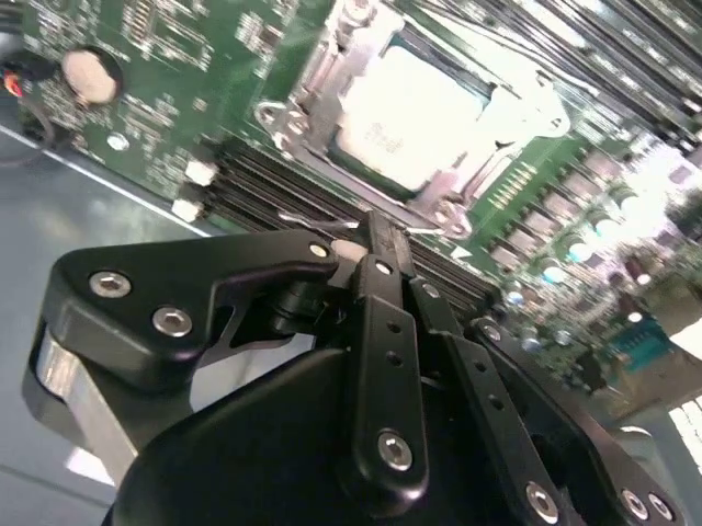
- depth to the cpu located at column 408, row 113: 15.8 centimetres
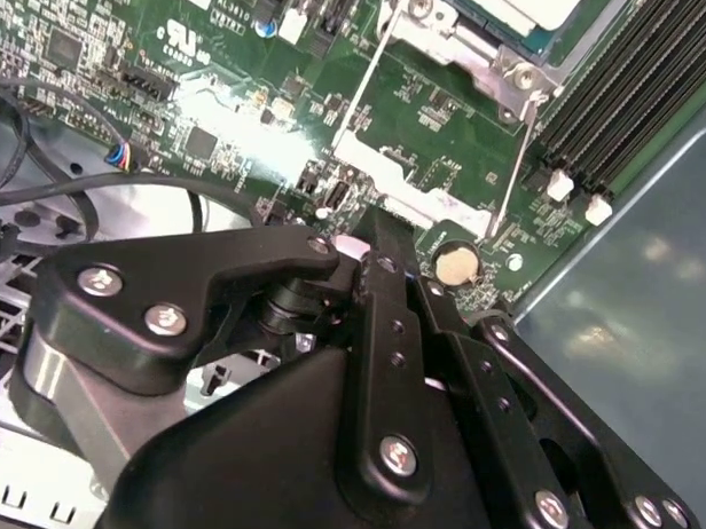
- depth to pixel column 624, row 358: 17.1 centimetres
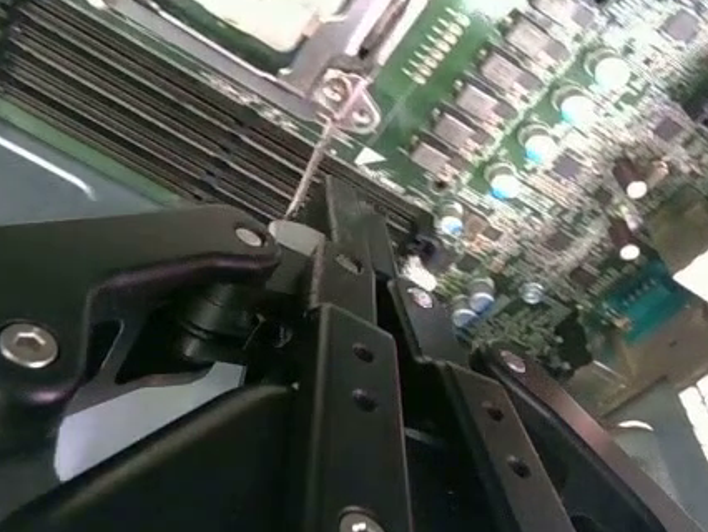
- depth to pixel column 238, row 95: 19.0 centimetres
